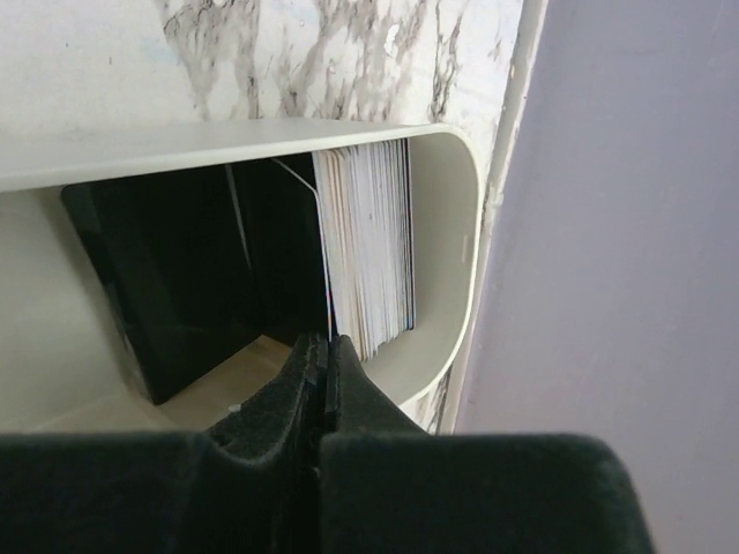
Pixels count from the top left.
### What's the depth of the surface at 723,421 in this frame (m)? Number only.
0.312

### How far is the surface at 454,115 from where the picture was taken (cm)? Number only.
30.8

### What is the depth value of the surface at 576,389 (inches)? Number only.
14.7

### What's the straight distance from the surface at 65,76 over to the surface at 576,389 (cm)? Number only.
36.2

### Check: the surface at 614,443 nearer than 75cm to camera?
Yes

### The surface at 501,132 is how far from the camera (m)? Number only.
0.367

